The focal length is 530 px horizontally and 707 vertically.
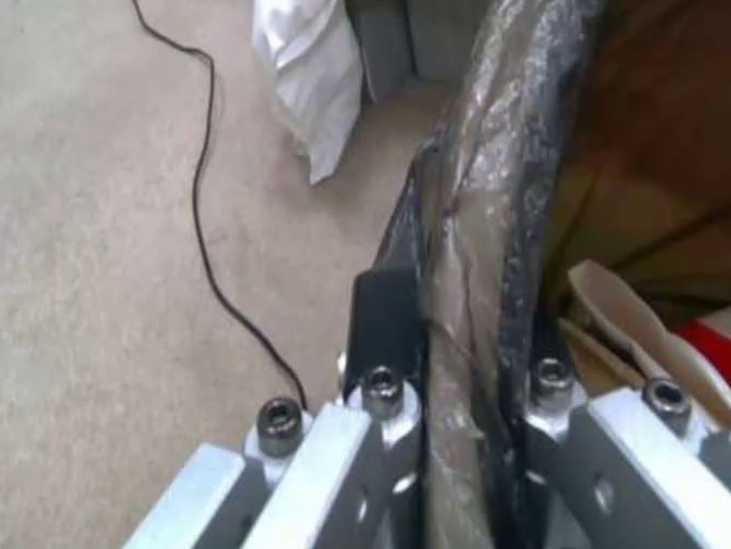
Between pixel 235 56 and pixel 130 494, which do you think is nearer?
pixel 130 494

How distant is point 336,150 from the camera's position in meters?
0.80

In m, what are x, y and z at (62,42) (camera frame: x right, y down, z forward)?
(-0.643, -0.370, 1.134)

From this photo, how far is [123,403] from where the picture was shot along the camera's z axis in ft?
2.17

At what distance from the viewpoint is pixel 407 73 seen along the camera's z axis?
2.786ft

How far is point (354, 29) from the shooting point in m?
0.76

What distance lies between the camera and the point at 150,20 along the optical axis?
113.1cm

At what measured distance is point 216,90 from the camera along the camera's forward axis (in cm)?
96.5

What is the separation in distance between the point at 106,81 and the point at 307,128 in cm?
53.0

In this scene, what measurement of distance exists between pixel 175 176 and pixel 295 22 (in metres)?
0.35

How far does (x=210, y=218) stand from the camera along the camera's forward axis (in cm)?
79.9

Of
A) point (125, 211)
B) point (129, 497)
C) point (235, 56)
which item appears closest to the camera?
point (129, 497)

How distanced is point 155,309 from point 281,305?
0.17 m

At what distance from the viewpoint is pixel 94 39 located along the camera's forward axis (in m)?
1.12

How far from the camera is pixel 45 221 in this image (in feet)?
2.80

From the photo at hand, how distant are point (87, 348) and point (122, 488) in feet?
0.58

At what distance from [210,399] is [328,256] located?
0.20m

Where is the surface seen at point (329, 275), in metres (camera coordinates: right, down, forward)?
(-0.047, 0.000, 0.712)

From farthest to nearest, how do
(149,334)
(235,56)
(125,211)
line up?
(235,56), (125,211), (149,334)

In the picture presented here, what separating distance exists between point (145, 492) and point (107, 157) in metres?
0.49

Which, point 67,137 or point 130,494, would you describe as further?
point 67,137

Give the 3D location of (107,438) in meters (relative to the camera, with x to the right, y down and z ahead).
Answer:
(-0.300, 0.143, 0.640)

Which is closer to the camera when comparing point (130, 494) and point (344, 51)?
point (130, 494)
